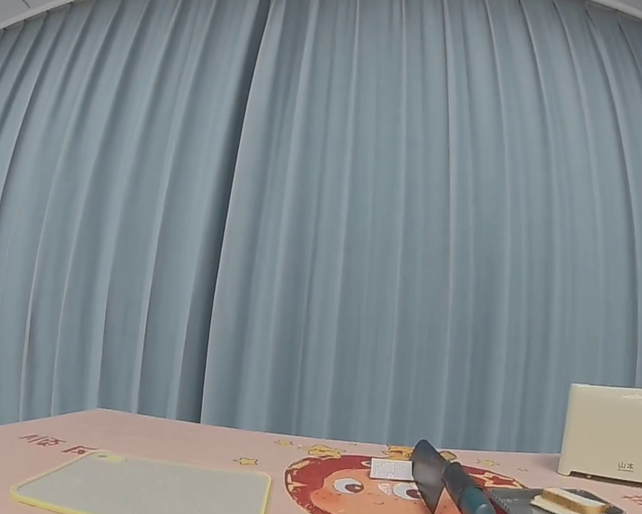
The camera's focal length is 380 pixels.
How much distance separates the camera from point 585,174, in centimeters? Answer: 137.0 centimeters
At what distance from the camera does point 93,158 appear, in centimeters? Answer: 150.5 centimeters
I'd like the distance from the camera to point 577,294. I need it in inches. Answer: 49.3 inches
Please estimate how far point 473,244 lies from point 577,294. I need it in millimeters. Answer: 443 millimeters
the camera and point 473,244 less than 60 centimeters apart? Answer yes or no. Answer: No
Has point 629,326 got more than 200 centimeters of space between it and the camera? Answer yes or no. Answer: No
